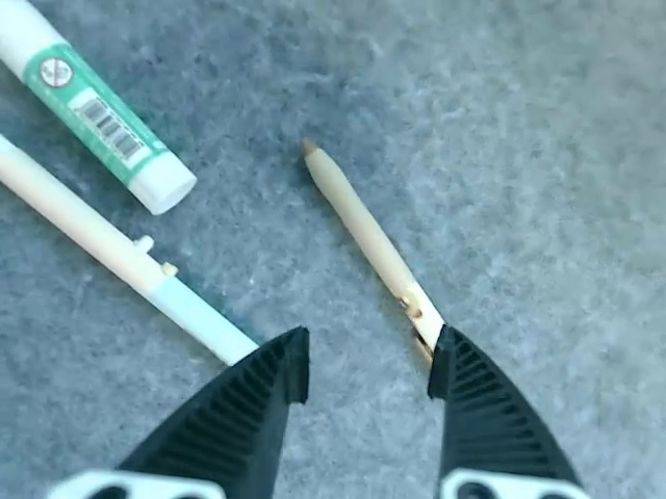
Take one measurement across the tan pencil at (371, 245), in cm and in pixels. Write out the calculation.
True size ≈ 1.1 cm
Edges: (362, 251), (386, 236)
Apparent size = √((386 − 362)² + (251 − 236)²) = 28 px
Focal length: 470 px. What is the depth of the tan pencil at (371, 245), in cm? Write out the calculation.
Distance = focal length × true size ÷ apparent size = 470 × 1.1 ÷ 28 = 18.5 cm
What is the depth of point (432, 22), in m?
0.19
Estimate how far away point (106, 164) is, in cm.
15.6
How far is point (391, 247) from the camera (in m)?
0.18
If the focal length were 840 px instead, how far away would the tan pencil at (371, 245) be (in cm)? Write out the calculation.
Distance = focal length × true size ÷ apparent size = 840 × 1.1 ÷ 28 = 33.0 cm
